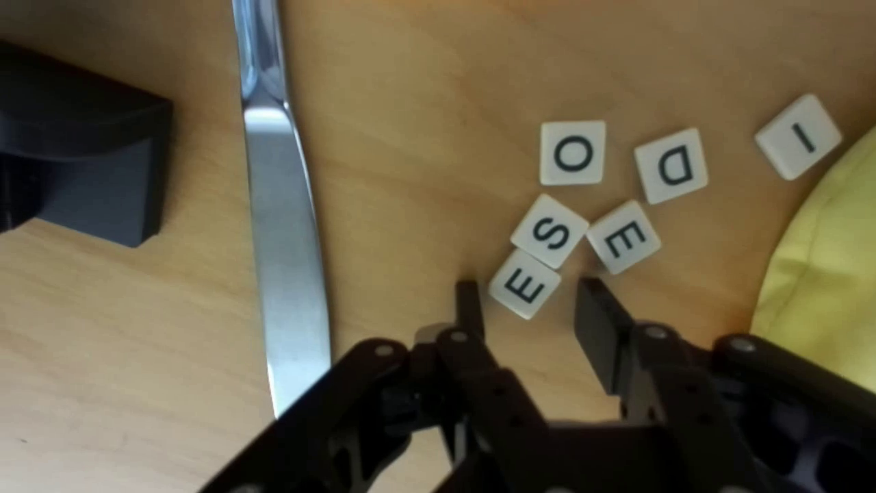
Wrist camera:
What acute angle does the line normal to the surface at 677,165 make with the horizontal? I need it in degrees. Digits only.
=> 90
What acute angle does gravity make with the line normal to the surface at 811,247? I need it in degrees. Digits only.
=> 60
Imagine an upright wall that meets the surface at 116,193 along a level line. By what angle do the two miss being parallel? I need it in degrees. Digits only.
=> 82
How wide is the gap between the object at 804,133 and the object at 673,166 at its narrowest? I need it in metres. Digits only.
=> 0.016
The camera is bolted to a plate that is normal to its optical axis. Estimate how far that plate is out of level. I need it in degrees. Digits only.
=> 19
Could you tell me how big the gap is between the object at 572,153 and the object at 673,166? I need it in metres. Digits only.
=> 0.010
